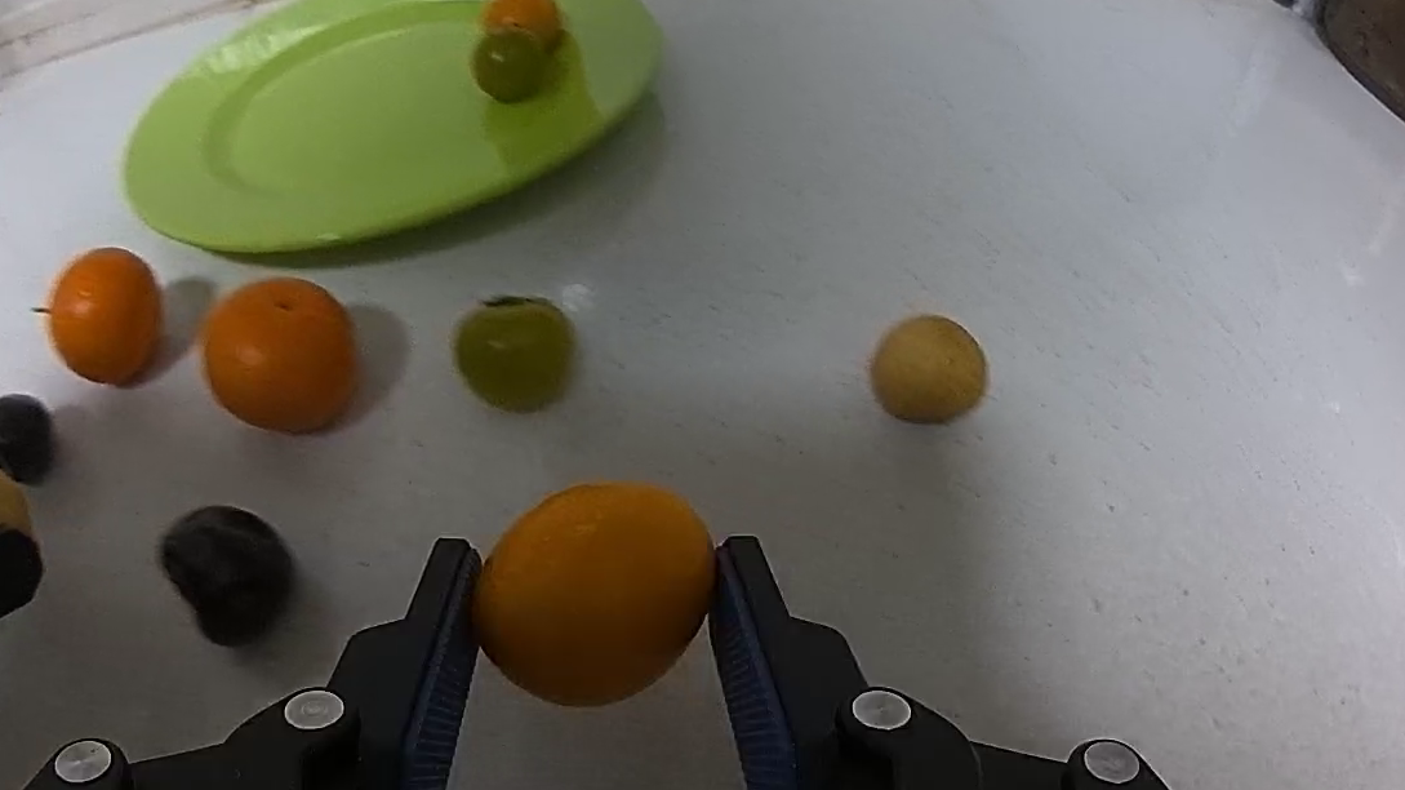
Prompt: Which is nearer the right edge of the frame, the green fruit seen at (515, 351) or the dark fruit seen at (229, 562)?
Response: The green fruit

Prompt: In the image, which direction should the dark fruit seen at (229, 562) be nudged to increase its distance from the green fruit seen at (515, 351), left or right?
Response: Left

Prompt: If this photo were rotated a quarter turn clockwise, which part would the green plate seen at (342, 119) end up in, top or bottom?
Response: Top

